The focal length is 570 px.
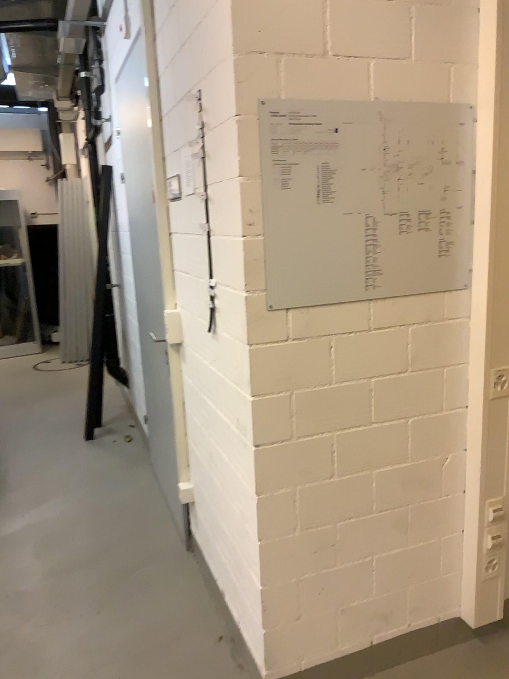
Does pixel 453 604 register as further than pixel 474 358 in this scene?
Yes

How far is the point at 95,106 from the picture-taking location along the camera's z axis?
12.6 ft

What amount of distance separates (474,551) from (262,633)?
0.75m

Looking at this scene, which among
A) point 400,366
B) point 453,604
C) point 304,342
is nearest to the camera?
point 304,342

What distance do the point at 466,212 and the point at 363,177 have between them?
39cm

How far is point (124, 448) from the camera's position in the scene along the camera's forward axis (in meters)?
3.99

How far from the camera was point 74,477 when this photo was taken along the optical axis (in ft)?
11.6

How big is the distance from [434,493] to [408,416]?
0.30m

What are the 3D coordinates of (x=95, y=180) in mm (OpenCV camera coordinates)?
(-1111, -1066, 3975)

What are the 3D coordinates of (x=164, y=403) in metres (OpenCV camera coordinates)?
(-0.41, 0.33, 2.61)

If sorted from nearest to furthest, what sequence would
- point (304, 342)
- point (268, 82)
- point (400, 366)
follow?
1. point (268, 82)
2. point (304, 342)
3. point (400, 366)

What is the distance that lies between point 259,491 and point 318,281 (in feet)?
2.03

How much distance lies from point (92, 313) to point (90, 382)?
513 millimetres

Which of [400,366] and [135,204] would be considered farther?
[135,204]

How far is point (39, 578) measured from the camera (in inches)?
99.2

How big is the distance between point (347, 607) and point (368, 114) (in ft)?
4.93

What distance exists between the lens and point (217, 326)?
1.75 m

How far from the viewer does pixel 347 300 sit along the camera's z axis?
5.32ft

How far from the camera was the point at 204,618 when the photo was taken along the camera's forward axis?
2229mm

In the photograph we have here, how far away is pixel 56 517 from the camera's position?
306 cm

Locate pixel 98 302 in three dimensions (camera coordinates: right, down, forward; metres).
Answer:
(-1.10, -0.21, 4.02)

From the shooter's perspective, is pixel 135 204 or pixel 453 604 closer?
pixel 453 604

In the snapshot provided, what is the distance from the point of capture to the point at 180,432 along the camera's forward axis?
2.47m
